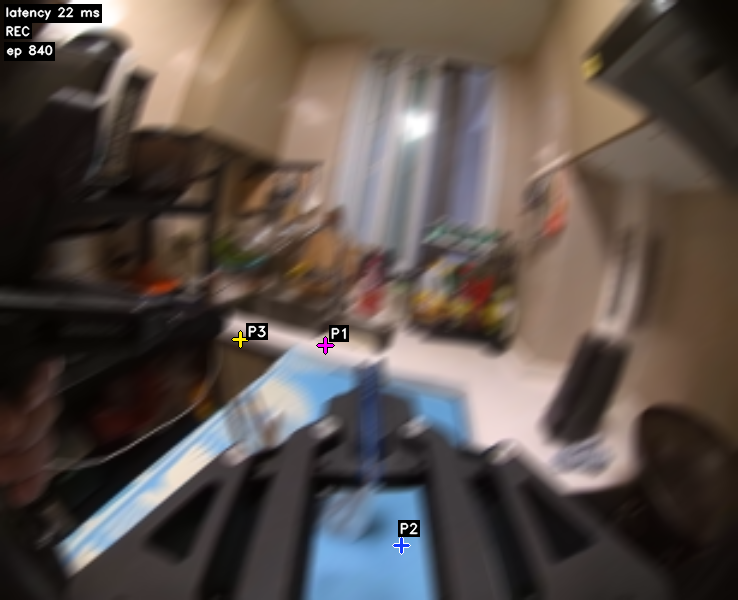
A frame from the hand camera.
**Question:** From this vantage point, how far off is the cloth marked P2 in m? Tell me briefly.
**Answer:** 0.292 m from the camera.

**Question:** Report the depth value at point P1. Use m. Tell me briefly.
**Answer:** Point P1 sits about 0.831 m away.

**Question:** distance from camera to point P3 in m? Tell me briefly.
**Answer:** 0.832 m from the camera.

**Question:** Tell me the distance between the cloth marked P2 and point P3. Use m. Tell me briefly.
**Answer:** Straight line: 0.742 m.

